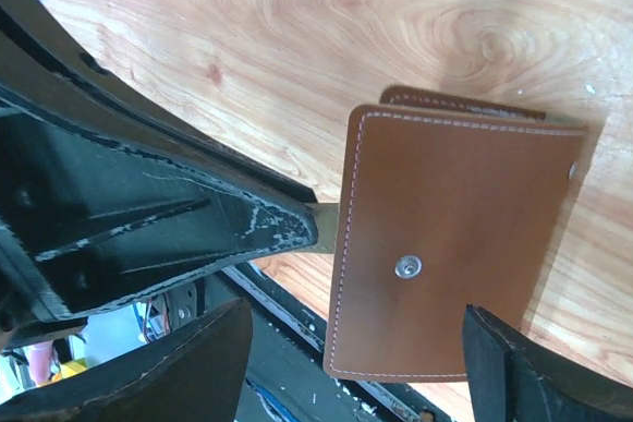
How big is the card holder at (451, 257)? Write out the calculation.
Real size ≈ 11.1 cm
Edge pixels: (426, 382), (477, 101)
Apparent size = √((477 - 426)² + (382 - 101)²) = 286 px
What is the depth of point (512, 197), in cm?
15.8
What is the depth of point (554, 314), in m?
0.182
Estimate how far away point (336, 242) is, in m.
0.154
